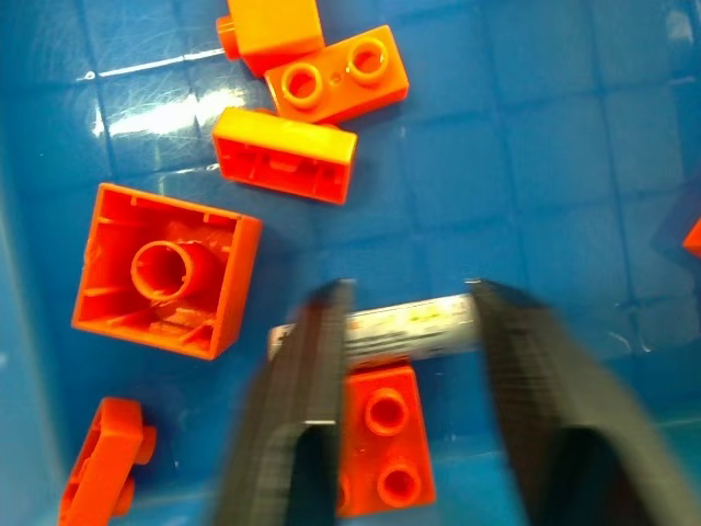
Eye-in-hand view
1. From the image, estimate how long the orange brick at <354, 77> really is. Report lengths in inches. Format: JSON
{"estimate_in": 1.3}
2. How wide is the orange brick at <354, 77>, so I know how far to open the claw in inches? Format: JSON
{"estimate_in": 0.7}
